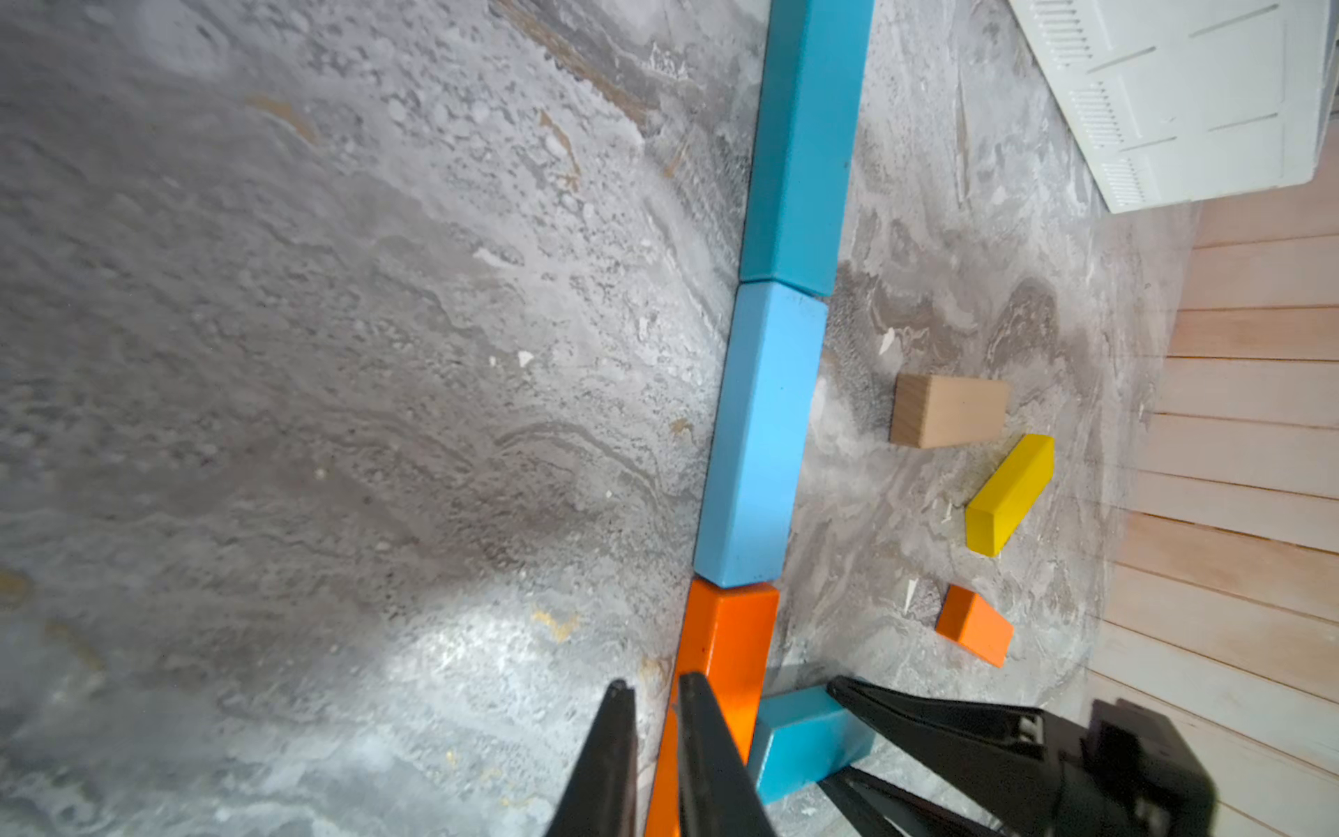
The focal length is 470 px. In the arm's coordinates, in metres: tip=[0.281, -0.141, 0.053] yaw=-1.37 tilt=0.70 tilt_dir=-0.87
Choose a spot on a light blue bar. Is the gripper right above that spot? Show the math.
Light blue bar: at (759, 434)
Spot straight below the gripper: (570, 607)
Offset right in the picture ≈ 0.055 m
Offset up in the picture ≈ 0.041 m
Picture right, in the arm's axes = (cos(yaw), sin(yaw)) = (cos(-1.37), sin(-1.37)) = (0.199, -0.980)
Picture up, in the arm's axes = (-sin(yaw), cos(yaw)) = (0.980, 0.199)
Move = offset right · picture right + offset up · picture up = 0.055 · (0.199, -0.980) + 0.041 · (0.980, 0.199) = (0.051, -0.046) m
Target = tip + move = (0.281, -0.141) + (0.051, -0.046) = (0.332, -0.187) m
Length of the move = √(0.051² + (-0.046)²) = 0.069 m
Lined up (within 0.02 m)? 0.069 ≥ 0.02, so no
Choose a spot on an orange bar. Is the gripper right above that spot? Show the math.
Orange bar: at (723, 645)
Spot straight below the gripper: (570, 607)
Offset right in the picture ≈ 0.044 m
Offset up in the picture ≈ -0.020 m
Picture right, in the arm's axes = (cos(yaw), sin(yaw)) = (cos(-1.37), sin(-1.37)) = (0.199, -0.980)
Picture up, in the arm's axes = (-sin(yaw), cos(yaw)) = (0.980, 0.199)
Move = offset right · picture right + offset up · picture up = 0.044 · (0.199, -0.980) + (-0.020) · (0.980, 0.199) = (-0.011, -0.047) m
Target = tip + move = (0.281, -0.141) + (-0.011, -0.047) = (0.270, -0.188) m
Length of the move = √((-0.011)² + (-0.047)²) = 0.048 m
Lined up (within 0.02 m)? 0.048 ≥ 0.02, so no
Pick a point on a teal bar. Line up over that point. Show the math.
Teal bar: at (805, 146)
Spot straight below the gripper: (570, 607)
Offset right in the picture ≈ 0.067 m
Offset up in the picture ≈ 0.118 m
Picture right, in the arm's axes = (cos(yaw), sin(yaw)) = (cos(-1.37), sin(-1.37)) = (0.199, -0.980)
Picture up, in the arm's axes = (-sin(yaw), cos(yaw)) = (0.980, 0.199)
Move = offset right · picture right + offset up · picture up = 0.067 · (0.199, -0.980) + 0.118 · (0.980, 0.199) = (0.129, -0.042) m
Target = tip + move = (0.281, -0.141) + (0.129, -0.042) = (0.410, -0.183) m
Length of the move = √(0.129² + (-0.042)²) = 0.136 m
Lined up before the move (within 0.02 m)? 0.136 ≥ 0.02, so no
